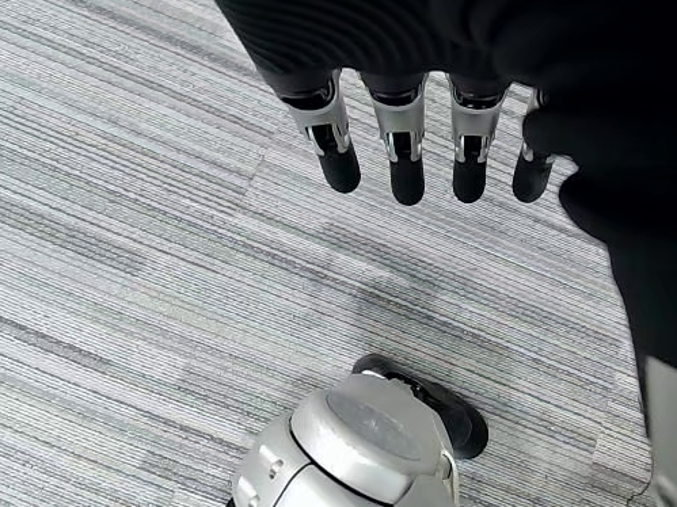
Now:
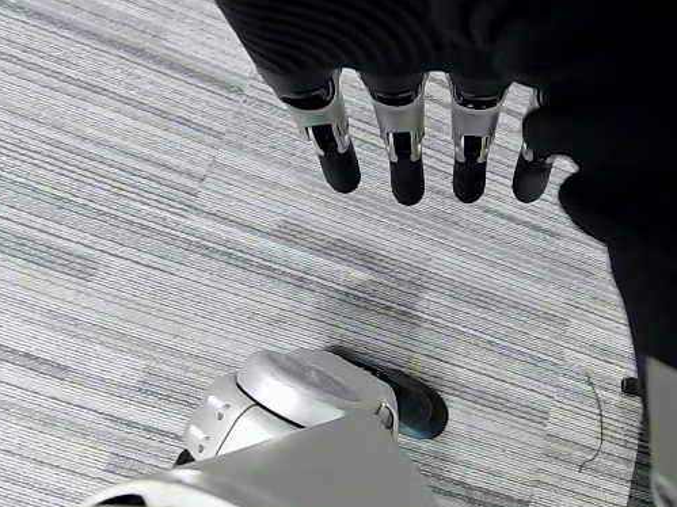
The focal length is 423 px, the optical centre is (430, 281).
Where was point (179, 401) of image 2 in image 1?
[217, 402]
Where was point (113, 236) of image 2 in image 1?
[161, 232]
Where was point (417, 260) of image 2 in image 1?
[461, 270]
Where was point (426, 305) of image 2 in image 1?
[469, 317]
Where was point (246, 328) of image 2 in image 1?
[286, 331]
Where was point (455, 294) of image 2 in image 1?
[499, 307]
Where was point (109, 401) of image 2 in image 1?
[148, 398]
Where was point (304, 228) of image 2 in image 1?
[349, 231]
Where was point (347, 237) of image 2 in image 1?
[391, 243]
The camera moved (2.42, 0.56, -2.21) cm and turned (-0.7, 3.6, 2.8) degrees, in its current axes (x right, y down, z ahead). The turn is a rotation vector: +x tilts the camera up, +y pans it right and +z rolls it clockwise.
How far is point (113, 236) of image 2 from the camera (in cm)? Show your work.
In image 1: (161, 232)
Lens distortion: small
Corrected for the turn = (161, 232) rotated by (0.7, -3.6, -2.8) degrees = (119, 239)
Parallax in x = 119 - 113 = 6 px, too small to triangulate
Depth by eye: about 51.6 cm
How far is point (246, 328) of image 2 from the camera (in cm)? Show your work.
In image 1: (286, 331)
Lens distortion: small
Corrected for the turn = (286, 331) rotated by (0.7, -3.6, -2.8) degrees = (258, 335)
Parallax in x = 258 - 246 = 12 px
Pixels from centre = 258 - 430 = -172 px
Depth = (focal length * move right - pixels from centre * move ahead) / parallax = (423 * 2.42 - (-172) * (-2.21)) / 12 = (1023.66 - 380.12) / 12 = 643.54 / 12 = 53.6 cm
